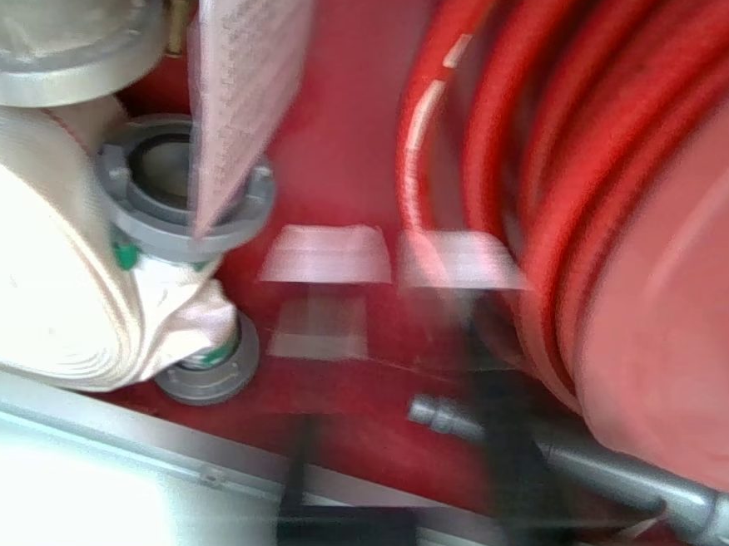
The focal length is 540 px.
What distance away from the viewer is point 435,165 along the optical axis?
0.293m

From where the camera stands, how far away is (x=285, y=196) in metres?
0.408

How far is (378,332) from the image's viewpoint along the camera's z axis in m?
0.508

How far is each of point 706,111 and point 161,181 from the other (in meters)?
0.274

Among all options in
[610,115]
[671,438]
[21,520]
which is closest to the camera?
[610,115]

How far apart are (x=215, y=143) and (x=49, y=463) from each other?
0.350 metres

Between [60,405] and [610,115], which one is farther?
[60,405]

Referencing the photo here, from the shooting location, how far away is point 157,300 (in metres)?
0.365

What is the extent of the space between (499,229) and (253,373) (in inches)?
11.88

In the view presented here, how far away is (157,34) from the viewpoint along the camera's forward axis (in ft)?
0.825

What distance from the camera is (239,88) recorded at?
19.6 cm

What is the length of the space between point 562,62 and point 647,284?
3.88 inches

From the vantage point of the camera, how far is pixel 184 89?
35.1cm

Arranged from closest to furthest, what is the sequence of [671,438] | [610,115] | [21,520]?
[610,115], [671,438], [21,520]

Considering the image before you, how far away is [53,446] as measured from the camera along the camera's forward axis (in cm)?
41.5

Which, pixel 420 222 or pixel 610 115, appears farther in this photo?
pixel 420 222

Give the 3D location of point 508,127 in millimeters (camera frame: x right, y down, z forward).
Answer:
(68, -69, 258)

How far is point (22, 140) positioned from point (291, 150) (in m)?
0.163

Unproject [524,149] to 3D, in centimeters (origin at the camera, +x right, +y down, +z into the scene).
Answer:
(7.9, -6.1, 26.7)

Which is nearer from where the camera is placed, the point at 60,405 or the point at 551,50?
the point at 551,50

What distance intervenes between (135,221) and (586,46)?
0.238 metres

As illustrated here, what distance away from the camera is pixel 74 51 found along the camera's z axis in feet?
0.741

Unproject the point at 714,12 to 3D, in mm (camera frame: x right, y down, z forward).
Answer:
(105, -79, 163)
